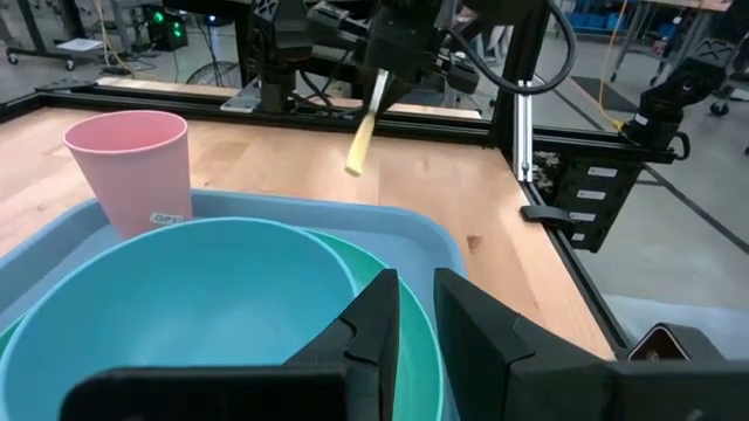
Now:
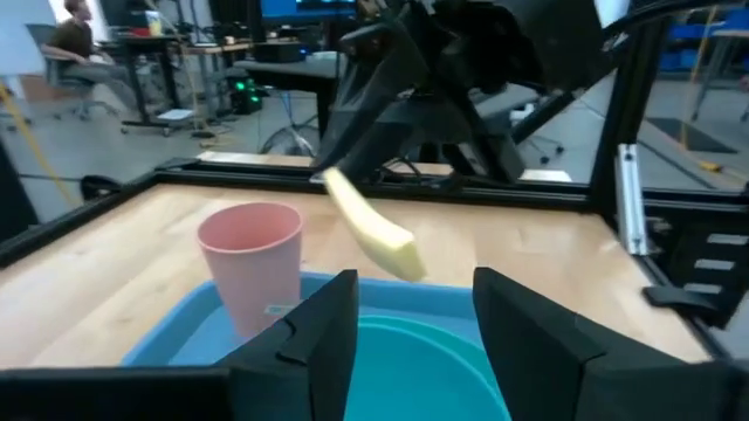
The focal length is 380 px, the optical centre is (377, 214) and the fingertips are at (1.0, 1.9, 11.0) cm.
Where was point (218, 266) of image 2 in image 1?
[89, 168]
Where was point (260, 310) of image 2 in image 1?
[145, 218]
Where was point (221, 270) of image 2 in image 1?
[94, 173]
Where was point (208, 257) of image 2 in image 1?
[77, 159]
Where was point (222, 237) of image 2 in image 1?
[94, 139]
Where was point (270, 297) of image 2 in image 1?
[156, 205]
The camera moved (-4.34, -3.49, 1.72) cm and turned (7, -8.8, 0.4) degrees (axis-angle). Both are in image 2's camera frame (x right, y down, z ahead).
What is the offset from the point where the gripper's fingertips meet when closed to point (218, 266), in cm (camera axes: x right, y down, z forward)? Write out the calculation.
In image 1: (89, 168)
Lens distortion: small
Corrected for the turn = (89, 168) rotated by (-7, 8.8, -0.4) degrees = (173, 218)
Disparity in y = 218 − 266 = -48 px
Pixels from centre = 218 − 214 = 4 px
Depth = (focal length × move down − pixels from centre × move ahead) ÷ disparity = (380 × (-3.49) − 4 × 1.72) ÷ (-48) = (-1326.2 − 6.88) ÷ (-48) = -1333.08 ÷ (-48) = 27.8 cm
Right of the camera = (x − centre x) × depth ÷ focal length = (218 − 377) × 27.8 ÷ 380 = -11.6 cm
Down from the camera = (y − centre y) × depth ÷ focal length = (266 − 214) × 27.8 ÷ 380 = 3.8 cm
Offset = (right, down, depth) − fingertips = (-11.6, 3.8, 27.8) − (1.0, 1.9, 11.0) = (-12.6, 1.9, 16.8) cm
Between the fingers? no
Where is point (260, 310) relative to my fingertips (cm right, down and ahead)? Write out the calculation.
In image 1: (145, 218)
Lens distortion: small
Corrected for the turn = (145, 218) rotated by (-7, 8.8, -0.4) degrees = (217, 264)
Disparity in y = 264 − 310 = -46 px
Pixels from centre = 264 − 214 = 50 px
Depth = (focal length × move down − pixels from centre × move ahead) ÷ disparity = (380 × (-3.49) − 50 × 1.72) ÷ (-46) = (-1326.2 − 86) ÷ (-46) = -1412.2 ÷ (-46) = 30.7 cm
Right of the camera = (x − centre x) × depth ÷ focal length = (260 − 377) × 30.7 ÷ 380 = -9.5 cm
Down from the camera = (y − centre y) × depth ÷ focal length = (310 − 214) × 30.7 ÷ 380 = 7.8 cm
Offset = (right, down, depth) − fingertips = (-9.5, 7.8, 30.7) − (1.0, 1.9, 11.0) = (-10.5, 5.9, 19.7) cm
Between the fingers? no
